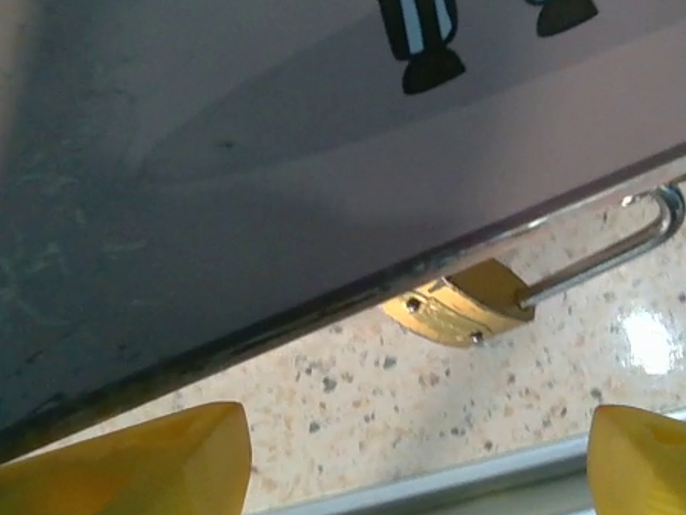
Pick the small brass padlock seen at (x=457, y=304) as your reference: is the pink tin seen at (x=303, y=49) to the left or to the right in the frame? Left.
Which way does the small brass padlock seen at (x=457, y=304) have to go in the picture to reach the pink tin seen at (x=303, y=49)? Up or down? Up.
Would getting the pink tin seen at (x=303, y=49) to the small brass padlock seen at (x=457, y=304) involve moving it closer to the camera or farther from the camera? Farther.
